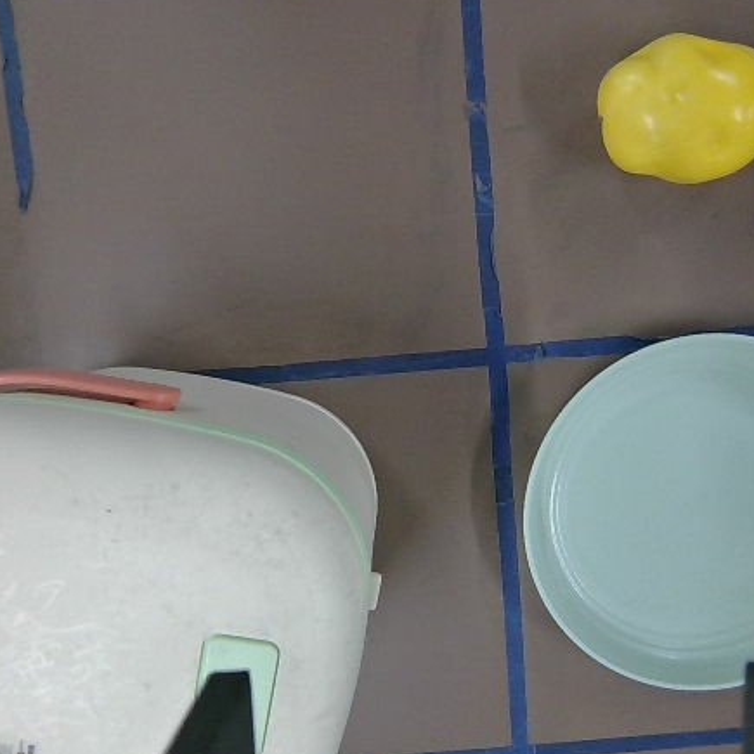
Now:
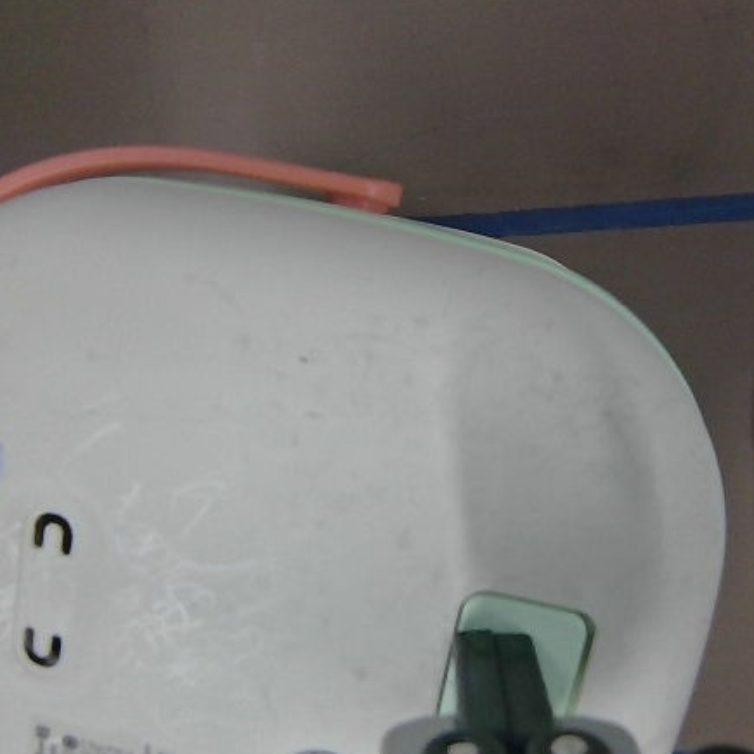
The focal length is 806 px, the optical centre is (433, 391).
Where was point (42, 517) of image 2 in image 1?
out of view
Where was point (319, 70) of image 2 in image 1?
[152, 267]
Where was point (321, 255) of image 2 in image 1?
[119, 450]
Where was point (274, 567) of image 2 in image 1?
[95, 627]
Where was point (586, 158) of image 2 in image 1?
[345, 328]
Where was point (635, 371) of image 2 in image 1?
[295, 507]
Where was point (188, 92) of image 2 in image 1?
[54, 282]
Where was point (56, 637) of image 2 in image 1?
out of view
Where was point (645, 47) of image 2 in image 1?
[379, 254]
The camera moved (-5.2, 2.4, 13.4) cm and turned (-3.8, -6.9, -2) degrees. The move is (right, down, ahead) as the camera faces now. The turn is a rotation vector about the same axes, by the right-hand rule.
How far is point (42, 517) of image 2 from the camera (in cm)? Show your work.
Match in image 1: out of view, so can't triangulate
Depth by eye ~ 15.9 cm
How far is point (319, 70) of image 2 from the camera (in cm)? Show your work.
Match in image 1: (152, 267)
Lens distortion: small
With the camera's turn undone = (152, 267) rotated by (3.8, 6.9, 2) degrees = (259, 209)
Disparity in y = 209 - 70 = 139 px
Pixels from centre = 209 - 391 = -182 px
Depth = (focal length * move down - pixels from centre * move ahead) / disparity = (806 * 2.4 - (-182) * 13.4) / 139 = (1934.4 - (-2438.8)) / 139 = 4373.2 / 139 = 31.5 cm
